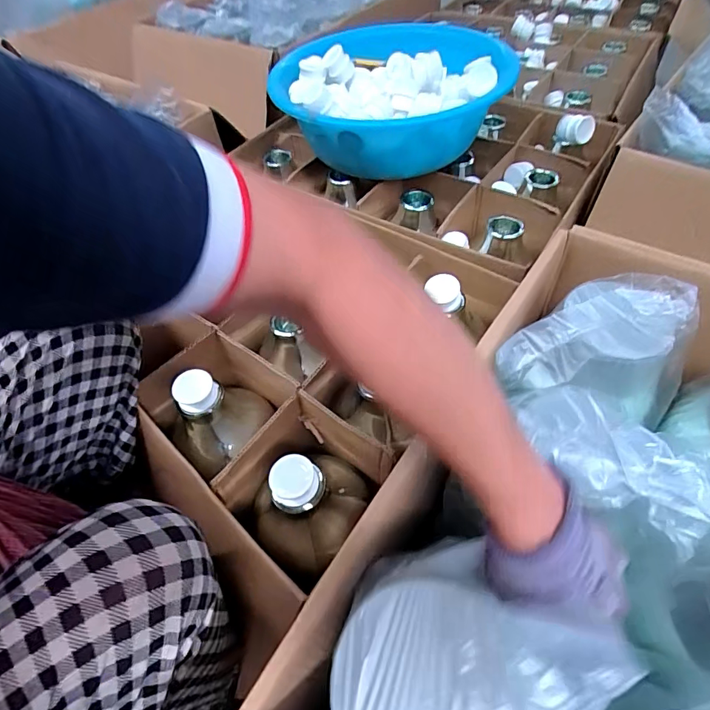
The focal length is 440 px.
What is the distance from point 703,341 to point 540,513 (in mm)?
354

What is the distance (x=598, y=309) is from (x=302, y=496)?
337 mm

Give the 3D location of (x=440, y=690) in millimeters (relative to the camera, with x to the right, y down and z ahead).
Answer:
(42, 167, 219)

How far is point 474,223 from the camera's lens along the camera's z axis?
2.340ft

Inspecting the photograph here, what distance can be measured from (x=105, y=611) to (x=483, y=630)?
0.20 meters

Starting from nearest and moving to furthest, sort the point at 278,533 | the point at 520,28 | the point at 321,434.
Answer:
the point at 278,533, the point at 321,434, the point at 520,28

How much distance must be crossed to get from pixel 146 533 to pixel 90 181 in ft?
0.69

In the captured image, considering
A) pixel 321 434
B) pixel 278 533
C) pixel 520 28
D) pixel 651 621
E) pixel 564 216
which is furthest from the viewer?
pixel 520 28

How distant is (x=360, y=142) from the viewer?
0.64 metres

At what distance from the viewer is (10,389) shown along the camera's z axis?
401mm

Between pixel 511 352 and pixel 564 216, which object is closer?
pixel 511 352

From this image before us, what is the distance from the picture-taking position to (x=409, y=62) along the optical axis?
0.70 meters

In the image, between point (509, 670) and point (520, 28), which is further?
point (520, 28)

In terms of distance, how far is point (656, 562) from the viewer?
1.085 feet

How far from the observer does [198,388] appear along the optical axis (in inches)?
18.98

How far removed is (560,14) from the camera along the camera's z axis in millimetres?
1059

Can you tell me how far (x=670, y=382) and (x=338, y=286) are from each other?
1.387 feet

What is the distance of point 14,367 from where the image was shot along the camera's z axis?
40.5 cm

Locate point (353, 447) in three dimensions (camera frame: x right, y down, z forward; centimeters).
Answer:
(-0.2, 9.9, 47.5)

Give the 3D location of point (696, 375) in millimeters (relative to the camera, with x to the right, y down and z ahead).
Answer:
(373, 23, 483)

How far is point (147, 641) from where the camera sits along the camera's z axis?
10.11 inches

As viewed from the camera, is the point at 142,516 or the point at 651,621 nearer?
the point at 142,516

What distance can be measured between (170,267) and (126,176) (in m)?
0.04
